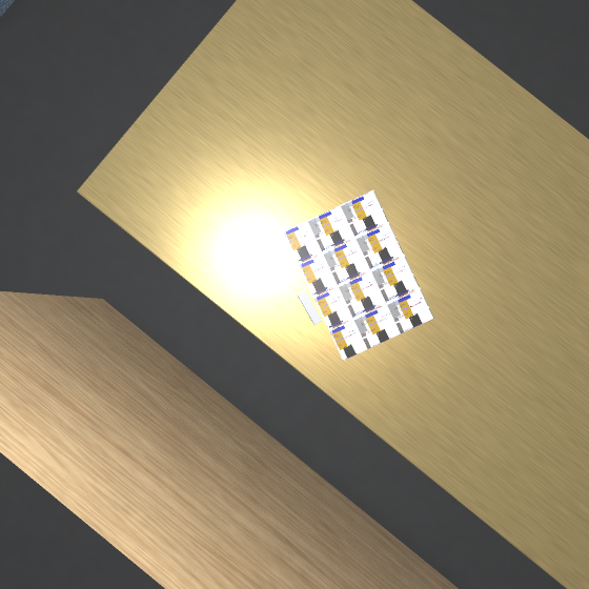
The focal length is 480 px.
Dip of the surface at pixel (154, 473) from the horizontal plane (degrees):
90
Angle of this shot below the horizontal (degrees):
88
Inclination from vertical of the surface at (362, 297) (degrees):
90
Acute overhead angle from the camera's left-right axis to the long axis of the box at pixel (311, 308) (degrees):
60
